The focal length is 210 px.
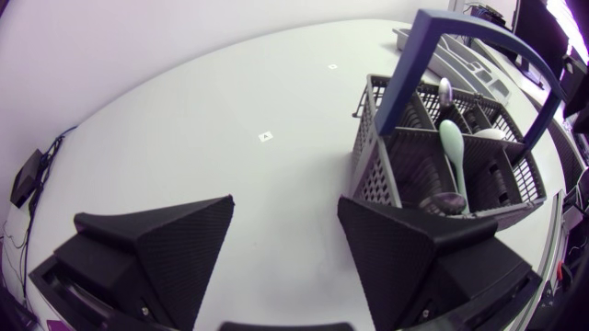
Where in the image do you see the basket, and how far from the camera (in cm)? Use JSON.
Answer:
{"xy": [433, 175], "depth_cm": 14.8}

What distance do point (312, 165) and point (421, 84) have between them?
0.544 feet

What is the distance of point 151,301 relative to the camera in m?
0.039

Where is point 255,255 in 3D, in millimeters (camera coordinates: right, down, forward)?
(-32, 112, 200)

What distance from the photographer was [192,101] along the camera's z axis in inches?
14.63

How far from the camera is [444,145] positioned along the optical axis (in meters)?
0.132

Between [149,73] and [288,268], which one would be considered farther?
[149,73]

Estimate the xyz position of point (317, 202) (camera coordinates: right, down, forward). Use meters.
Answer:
(0.037, 0.061, 0.234)

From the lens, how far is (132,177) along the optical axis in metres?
0.268

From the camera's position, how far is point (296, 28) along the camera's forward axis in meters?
0.570

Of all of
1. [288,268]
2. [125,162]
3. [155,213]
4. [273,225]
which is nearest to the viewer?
[155,213]

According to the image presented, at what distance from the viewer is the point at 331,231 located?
211 mm

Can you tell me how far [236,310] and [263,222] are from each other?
105mm

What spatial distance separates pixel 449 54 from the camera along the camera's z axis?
1.248 feet

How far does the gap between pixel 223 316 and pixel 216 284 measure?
0.038m

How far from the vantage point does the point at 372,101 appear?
0.159 meters

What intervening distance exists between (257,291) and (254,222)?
7.8 centimetres

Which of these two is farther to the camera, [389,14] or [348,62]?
[389,14]
